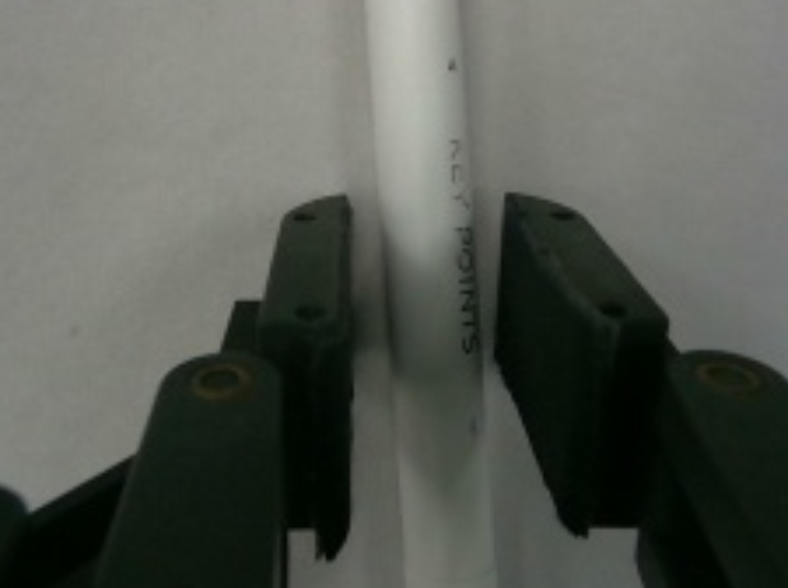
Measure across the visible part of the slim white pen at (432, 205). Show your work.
Physical size ~ 1.1 cm
Opposite edges: (382, 209), (469, 203)
Size in pixels = sqrt((469 - 382)**2 + (209 - 203)**2) = 87 px
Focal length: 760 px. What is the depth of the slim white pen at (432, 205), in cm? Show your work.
Depth = focal length * physical size / size in pixels = 760 * 1.1 / 87 = 9.6 cm
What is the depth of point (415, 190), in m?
0.091
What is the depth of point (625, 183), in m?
0.113
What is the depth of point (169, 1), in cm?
11.4
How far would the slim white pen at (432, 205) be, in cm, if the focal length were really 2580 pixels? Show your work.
Depth = focal length * physical size / size in pixels = 2580 * 1.1 / 87 = 32.6 cm
